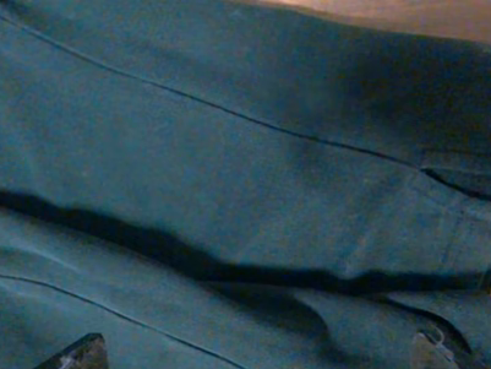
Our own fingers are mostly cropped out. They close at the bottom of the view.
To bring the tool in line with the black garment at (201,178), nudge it left.
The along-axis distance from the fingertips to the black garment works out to 11.9 cm.
